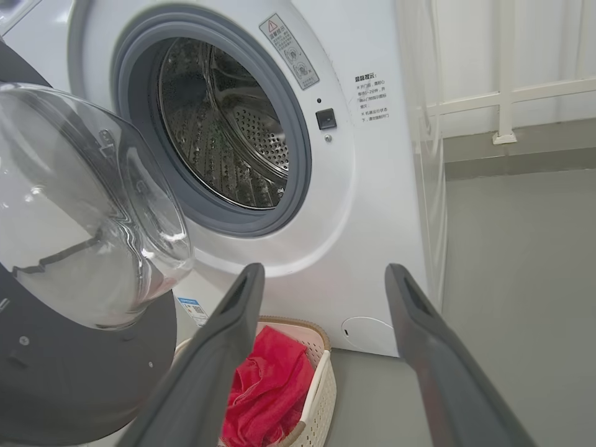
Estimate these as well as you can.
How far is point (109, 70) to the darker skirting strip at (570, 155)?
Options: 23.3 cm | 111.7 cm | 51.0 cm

111.7 cm

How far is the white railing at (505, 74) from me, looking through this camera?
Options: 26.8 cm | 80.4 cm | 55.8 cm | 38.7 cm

80.4 cm

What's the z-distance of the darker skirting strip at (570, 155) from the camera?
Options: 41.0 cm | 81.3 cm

81.3 cm

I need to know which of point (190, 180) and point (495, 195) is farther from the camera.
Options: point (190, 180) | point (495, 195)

point (495, 195)

